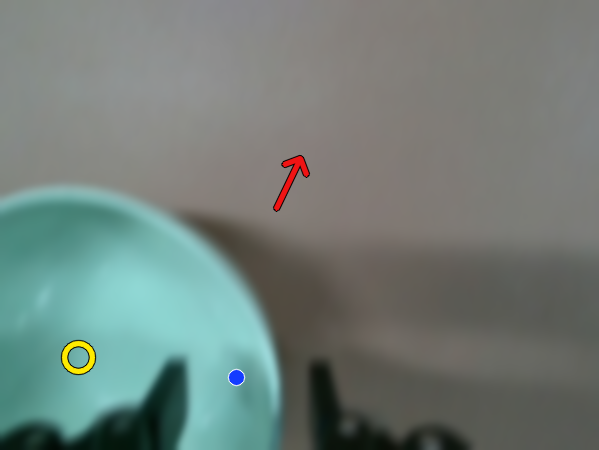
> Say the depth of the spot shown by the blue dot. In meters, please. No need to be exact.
It's about 0.18m away.
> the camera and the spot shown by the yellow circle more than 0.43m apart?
no
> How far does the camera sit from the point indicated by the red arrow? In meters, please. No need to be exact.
Looks like 0.18m.
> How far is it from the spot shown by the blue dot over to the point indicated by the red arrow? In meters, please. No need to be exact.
Best guess: 0.09m.
